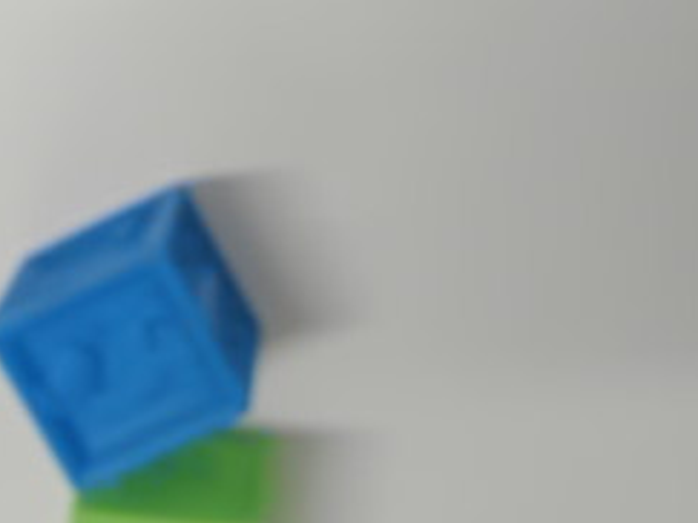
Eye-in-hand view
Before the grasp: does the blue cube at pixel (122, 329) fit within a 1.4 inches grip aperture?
no

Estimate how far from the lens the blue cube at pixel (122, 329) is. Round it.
approx. 38 centimeters

